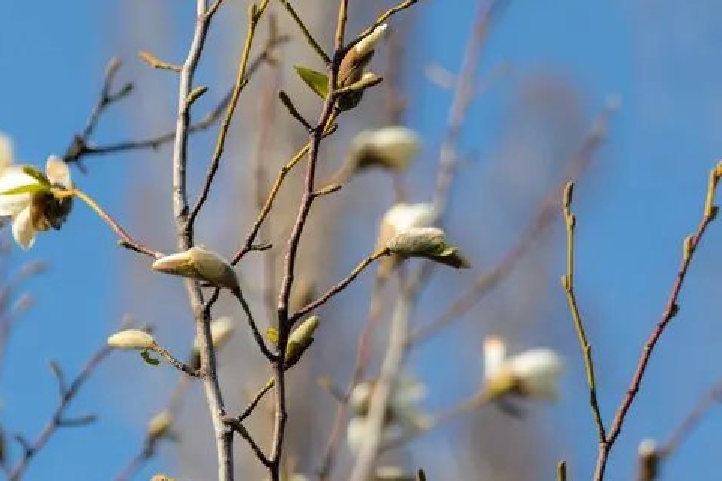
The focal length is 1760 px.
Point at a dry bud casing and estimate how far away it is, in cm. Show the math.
Position in the image: (200, 266)
Endpoints: (158, 259), (236, 275)
Size in pixels = √((236 - 158)² + (275 - 259)²) = 80 px
Actual size ≈ 3.4 cm
Depth = focal length · actual size / size in pixels = 1760 · 3.4 / 80 = 74.8 cm
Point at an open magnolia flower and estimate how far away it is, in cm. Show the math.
Position in the image: (33, 199)
Endpoints: (9, 217), (68, 169)
Size in pixels = √((68 - 9)² + (217 - 169)²) = 76 px
Actual size ≈ 3.9 cm
Depth = focal length · actual size / size in pixels = 1760 · 3.9 / 76 = 90.3 cm
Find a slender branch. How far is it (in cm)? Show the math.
Position in the image: (578, 317)
Endpoints: (569, 182), (599, 444)
Size in pixels = √((599 - 569)² + (444 - 182)²) = 264 px
Actual size ≈ 12.5 cm
Depth = focal length · actual size / size in pixels = 1760 · 12.5 / 264 = 83.3 cm
